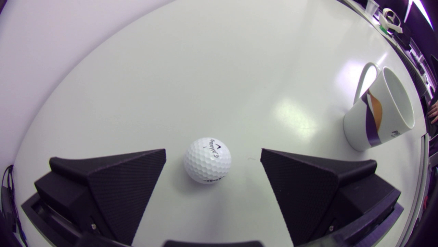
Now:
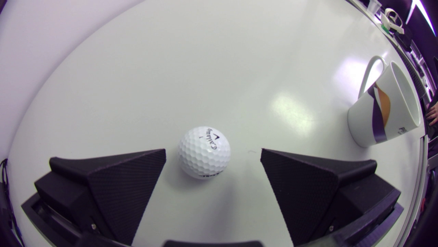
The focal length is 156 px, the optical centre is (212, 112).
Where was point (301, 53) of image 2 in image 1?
[301, 59]
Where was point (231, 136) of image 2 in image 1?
[232, 142]
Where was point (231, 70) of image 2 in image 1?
[233, 78]
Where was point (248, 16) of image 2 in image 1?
[249, 23]
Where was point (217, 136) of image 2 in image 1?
[218, 146]
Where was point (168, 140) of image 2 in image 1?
[173, 147]
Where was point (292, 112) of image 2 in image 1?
[291, 119]
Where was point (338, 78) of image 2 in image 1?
[338, 83]
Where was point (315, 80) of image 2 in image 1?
[314, 86]
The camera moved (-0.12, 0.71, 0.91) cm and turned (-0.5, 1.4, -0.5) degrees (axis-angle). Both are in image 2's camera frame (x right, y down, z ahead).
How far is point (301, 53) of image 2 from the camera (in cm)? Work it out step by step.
Match in image 1: (301, 59)
Lens distortion: too large to triangulate
Depth by eye ≈ 20.0 cm
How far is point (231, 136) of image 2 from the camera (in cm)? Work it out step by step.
Match in image 1: (232, 142)
Lens distortion: small
Corrected for the turn = (232, 142) rotated by (0.5, -1.4, 0.5) degrees = (228, 141)
Disparity in y = 141 - 136 = 5 px, too small to triangulate
Depth by eye ≈ 15.2 cm
